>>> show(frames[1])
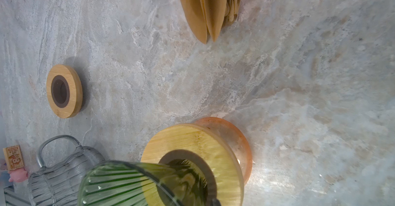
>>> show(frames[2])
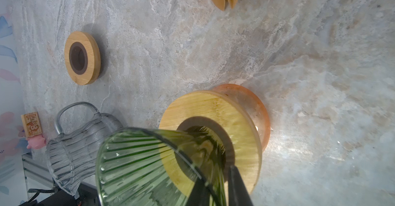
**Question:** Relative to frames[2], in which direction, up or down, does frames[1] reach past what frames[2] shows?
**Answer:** Up.

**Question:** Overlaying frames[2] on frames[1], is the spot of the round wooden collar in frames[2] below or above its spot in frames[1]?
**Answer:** Above.

